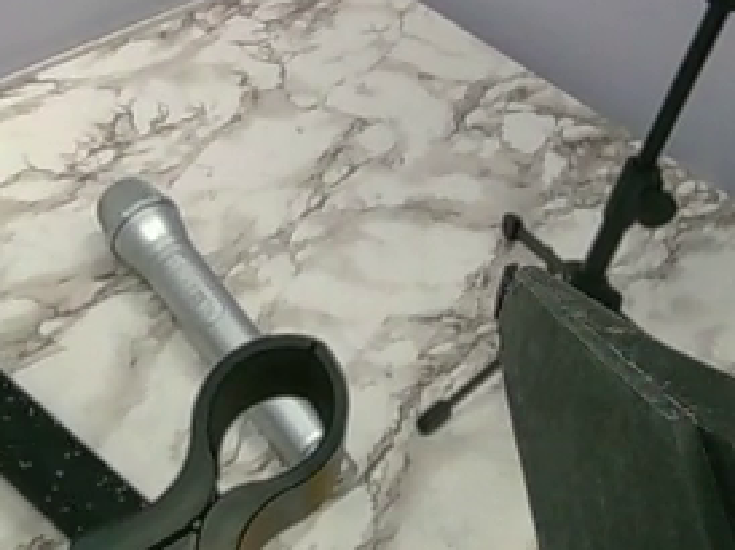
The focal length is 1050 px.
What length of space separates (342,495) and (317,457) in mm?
284

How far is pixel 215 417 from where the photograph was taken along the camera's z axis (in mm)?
316

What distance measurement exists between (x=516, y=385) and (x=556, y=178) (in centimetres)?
67.6

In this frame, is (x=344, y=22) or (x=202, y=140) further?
(x=344, y=22)

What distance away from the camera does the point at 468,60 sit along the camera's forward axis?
0.893 m

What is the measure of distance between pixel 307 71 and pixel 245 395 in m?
0.544

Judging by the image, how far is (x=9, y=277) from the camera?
63.2 centimetres

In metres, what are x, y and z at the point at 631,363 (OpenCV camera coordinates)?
(0.026, 0.008, 0.108)

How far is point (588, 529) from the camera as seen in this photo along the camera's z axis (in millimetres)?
118

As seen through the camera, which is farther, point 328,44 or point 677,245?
point 328,44

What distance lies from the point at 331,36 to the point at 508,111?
161 millimetres

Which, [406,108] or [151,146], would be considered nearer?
[151,146]

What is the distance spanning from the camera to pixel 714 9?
491mm

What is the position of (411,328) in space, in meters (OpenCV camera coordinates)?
(0.026, 0.032, 0.672)

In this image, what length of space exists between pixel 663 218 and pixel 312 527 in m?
0.244

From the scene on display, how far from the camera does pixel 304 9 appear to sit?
90.0cm

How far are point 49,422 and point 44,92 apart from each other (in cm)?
31.4

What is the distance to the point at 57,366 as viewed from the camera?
597 mm

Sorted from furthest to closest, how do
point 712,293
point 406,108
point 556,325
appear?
point 406,108
point 712,293
point 556,325

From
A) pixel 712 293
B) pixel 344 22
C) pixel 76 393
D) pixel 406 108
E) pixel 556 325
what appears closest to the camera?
pixel 556 325

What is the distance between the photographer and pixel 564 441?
12.5cm

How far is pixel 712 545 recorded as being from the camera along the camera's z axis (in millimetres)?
88

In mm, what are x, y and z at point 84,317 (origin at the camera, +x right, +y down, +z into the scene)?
(-170, 26, 623)
